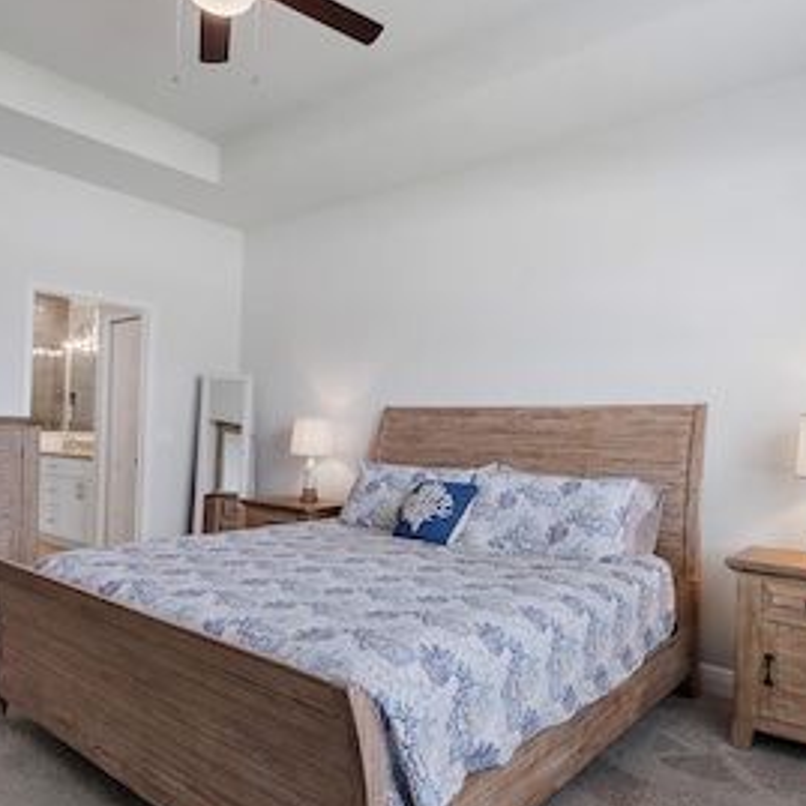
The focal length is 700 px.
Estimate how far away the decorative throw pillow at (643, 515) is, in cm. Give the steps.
Edges: (651, 483), (642, 555)
Actual size ≈ 32.6 cm
Size in pixels = sqrt((651 - 642)^2 + (555 - 483)^2) = 73 px
Distance from the camera = focal length * actual size / size in pixels = 700 * 32.6 / 73 = 312.6 cm
